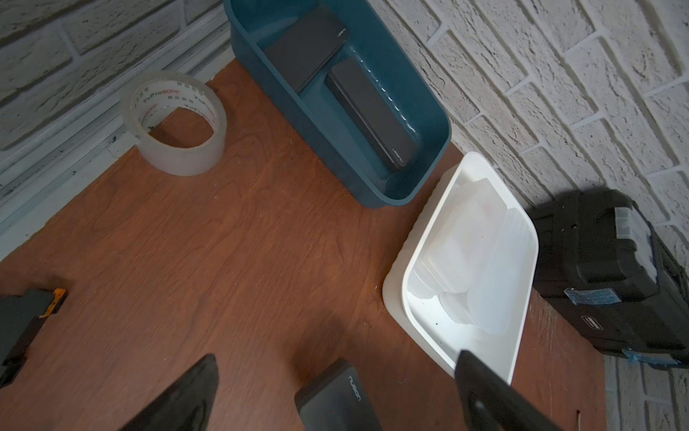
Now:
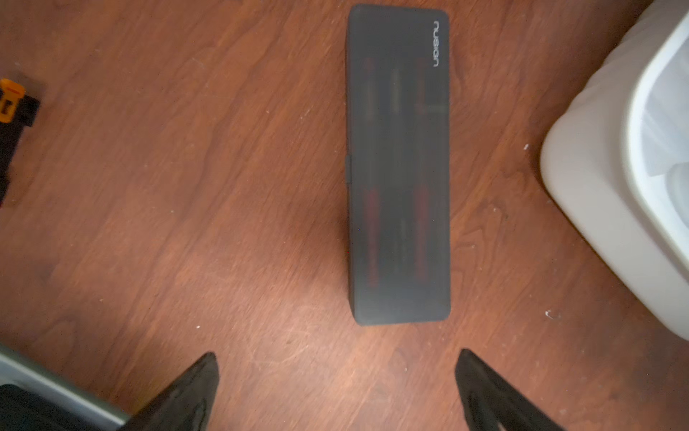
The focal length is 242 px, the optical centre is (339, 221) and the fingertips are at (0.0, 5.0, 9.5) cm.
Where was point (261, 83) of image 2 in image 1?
[232, 267]
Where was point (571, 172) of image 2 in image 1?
[392, 305]
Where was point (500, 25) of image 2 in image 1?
[357, 227]
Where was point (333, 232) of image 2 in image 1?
[276, 353]
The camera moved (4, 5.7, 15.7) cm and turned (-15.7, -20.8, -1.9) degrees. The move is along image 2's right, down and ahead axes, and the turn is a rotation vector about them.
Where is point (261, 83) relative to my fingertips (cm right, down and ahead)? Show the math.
In image 1: (232, 267)
Lens distortion: small, but non-square pixels can throw off triangulation
Depth ≈ 17.9 cm
Right of the camera ≈ -5.8 cm
Down from the camera ≈ -9.6 cm
Offset = (right, down, depth) − fingertips = (-5.8, -9.6, 17.9) − (0.0, 5.0, 9.5) = (-5.8, -14.6, 8.4) cm
Would the fingertips close on that exact spot? no
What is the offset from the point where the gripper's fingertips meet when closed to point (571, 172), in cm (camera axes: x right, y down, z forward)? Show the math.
In image 1: (392, 305)
Lens distortion: small
Without the rotation = (392, 305) rotated by (15.7, 20.8, 1.9) degrees = (488, 246)
Disparity in x = 488 − 571 = -83 px
Pixels from centre = 488 − 339 = 149 px
Depth = (focal length × move right − pixels from centre × move ahead) ÷ disparity = (242 × 4 − 149 × 15.7) ÷ (-83) = (968 − 2339.3) ÷ (-83) = -1371.3 ÷ (-83) = 16.5 cm
Right of the camera ≈ 15.9 cm
Down from the camera ≈ -3.1 cm
Offset = (right, down, depth) − fingertips = (15.9, -3.1, 16.5) − (0.0, 5.0, 9.5) = (15.9, -8.1, 7.0) cm
Would the fingertips close on that exact spot? no
